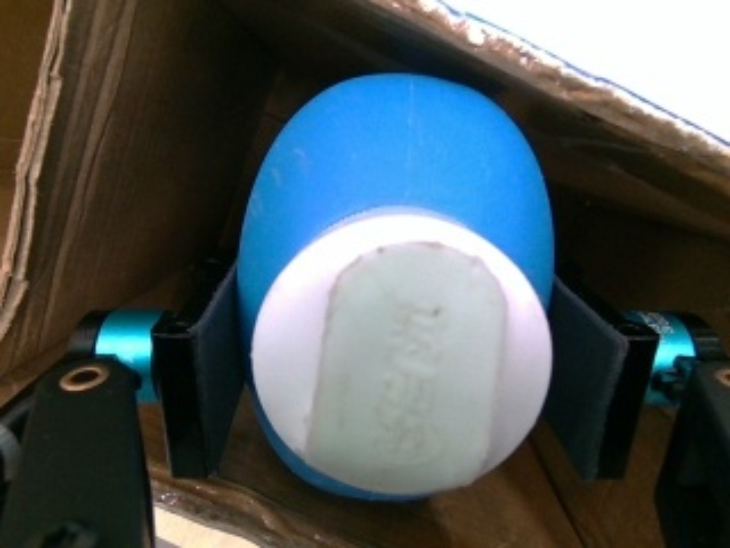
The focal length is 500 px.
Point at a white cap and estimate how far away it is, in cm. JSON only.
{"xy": [402, 355], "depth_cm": 6.7}
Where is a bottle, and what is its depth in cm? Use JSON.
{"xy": [395, 256], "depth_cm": 6.4}
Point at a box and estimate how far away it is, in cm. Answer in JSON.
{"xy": [67, 122], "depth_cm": 8.5}
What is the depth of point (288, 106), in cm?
22.7
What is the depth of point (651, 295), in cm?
15.7
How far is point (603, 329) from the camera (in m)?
0.08
